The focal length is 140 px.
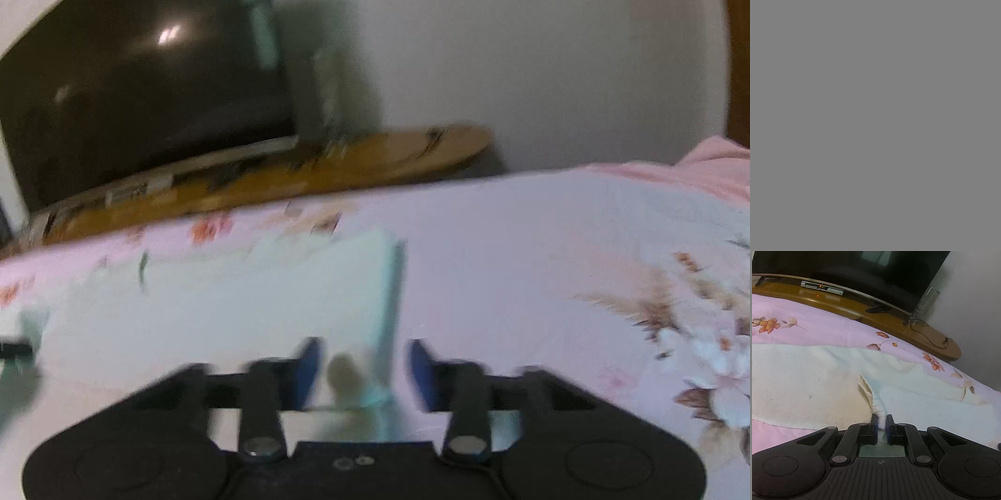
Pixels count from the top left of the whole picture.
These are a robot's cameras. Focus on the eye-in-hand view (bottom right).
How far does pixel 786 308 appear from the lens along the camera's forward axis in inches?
9.92

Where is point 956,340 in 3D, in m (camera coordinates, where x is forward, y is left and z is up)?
(1.024, -0.649, 0.295)

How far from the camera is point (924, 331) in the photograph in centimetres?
80.3

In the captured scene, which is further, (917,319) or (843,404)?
(917,319)

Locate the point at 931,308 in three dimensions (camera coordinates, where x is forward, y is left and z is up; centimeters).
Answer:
(90.0, -39.1, 48.4)

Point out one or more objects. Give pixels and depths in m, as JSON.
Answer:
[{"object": "wooden TV stand", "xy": [862, 308], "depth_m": 0.658}, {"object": "white cloth", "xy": [792, 382], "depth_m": 0.151}, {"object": "black television", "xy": [847, 268], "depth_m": 0.565}, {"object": "set-top box", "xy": [821, 286], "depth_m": 0.634}, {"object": "pink floral bedsheet", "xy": [814, 327], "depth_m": 0.245}]

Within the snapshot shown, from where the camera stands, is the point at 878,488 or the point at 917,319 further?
the point at 917,319

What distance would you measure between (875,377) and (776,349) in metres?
0.160

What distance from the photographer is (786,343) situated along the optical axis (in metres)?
0.189

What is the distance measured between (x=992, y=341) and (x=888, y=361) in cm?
125.5

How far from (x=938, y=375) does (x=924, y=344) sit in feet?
1.310

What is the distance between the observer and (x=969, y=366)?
1.154m

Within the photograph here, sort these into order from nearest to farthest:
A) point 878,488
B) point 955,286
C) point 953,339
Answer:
1. point 878,488
2. point 955,286
3. point 953,339

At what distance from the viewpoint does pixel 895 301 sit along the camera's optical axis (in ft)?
2.230

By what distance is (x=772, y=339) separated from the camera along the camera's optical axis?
0.181m

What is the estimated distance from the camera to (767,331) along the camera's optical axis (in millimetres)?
185

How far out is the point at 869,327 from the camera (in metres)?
0.332

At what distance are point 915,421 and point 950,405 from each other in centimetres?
9.8
